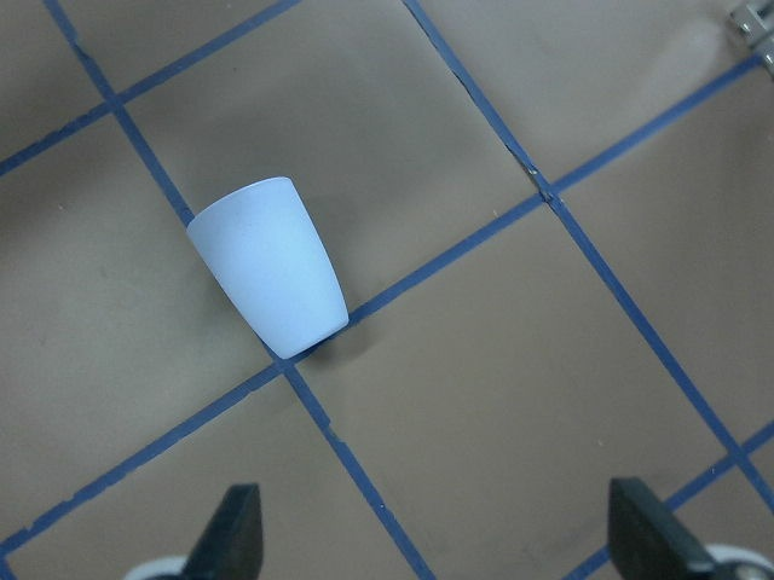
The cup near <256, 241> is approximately 0.070 m in width.
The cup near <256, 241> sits 0.348 m from the camera.
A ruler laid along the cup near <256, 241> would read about 0.106 m.
